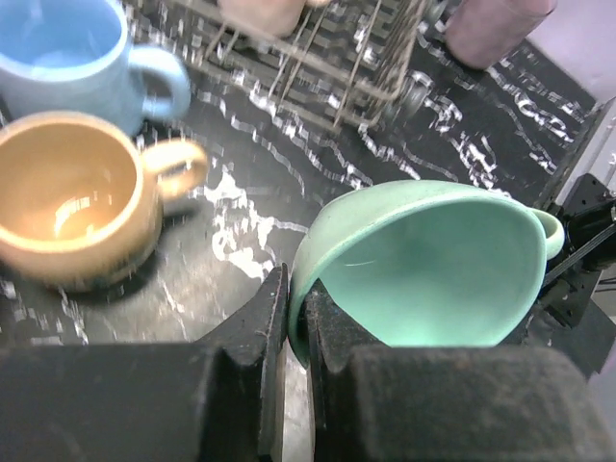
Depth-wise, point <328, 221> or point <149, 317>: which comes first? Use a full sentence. Of point <328, 221> and point <149, 317>, the camera is closer to point <328, 221>.
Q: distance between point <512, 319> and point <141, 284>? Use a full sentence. The distance of point <512, 319> from point <141, 284> is about 0.244 m.
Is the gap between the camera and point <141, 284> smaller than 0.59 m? yes
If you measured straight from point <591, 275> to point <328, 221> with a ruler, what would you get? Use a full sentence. The segment joining point <591, 275> and point <328, 221> has a length of 0.413 m.
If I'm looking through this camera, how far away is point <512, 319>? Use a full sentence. The camera is separated from point <512, 319> by 0.143 m.
